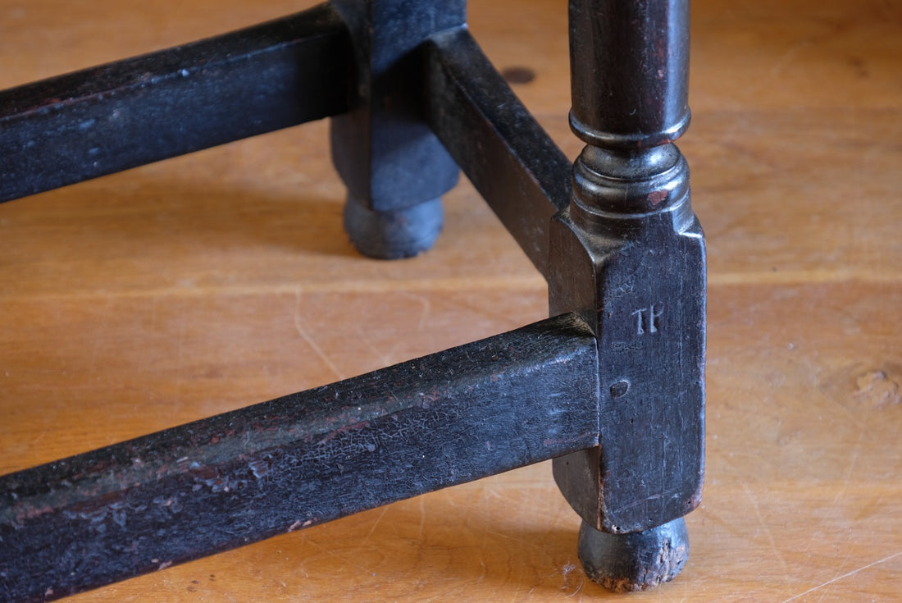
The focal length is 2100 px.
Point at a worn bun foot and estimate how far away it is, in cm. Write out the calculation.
Location: (634, 556)
Endpoints: (580, 560), (688, 550)
Apparent span = sqrt((688 - 580)**2 + (560 - 550)**2) = 108 px
Physical span ~ 4.3 cm
Depth = focal length * physical span / apparent span = 2100 * 4.3 / 108 = 83.6 cm
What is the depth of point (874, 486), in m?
0.883
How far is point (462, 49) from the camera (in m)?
0.942
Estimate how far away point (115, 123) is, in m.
0.926
